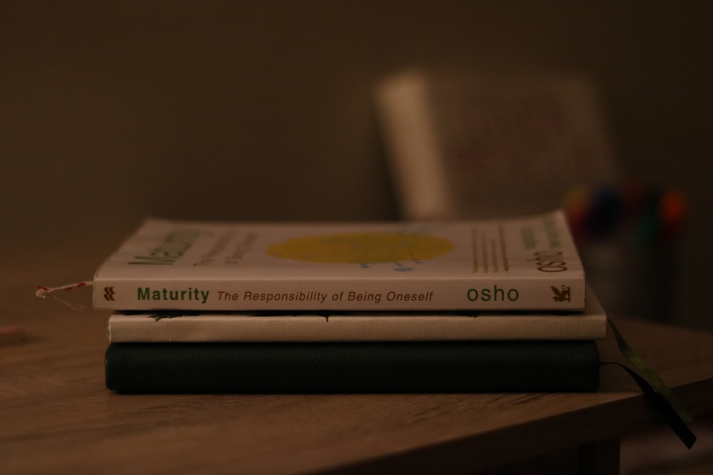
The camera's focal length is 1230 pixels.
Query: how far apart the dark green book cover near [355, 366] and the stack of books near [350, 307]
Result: The distance is about 25 mm.
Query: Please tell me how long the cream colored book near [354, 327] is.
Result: I'd guess 210 mm.
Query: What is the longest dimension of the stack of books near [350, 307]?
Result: Best guess, 214 mm.
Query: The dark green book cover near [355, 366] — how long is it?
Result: Roughly 209 mm at its longest.
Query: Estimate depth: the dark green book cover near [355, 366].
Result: Around 523 mm.
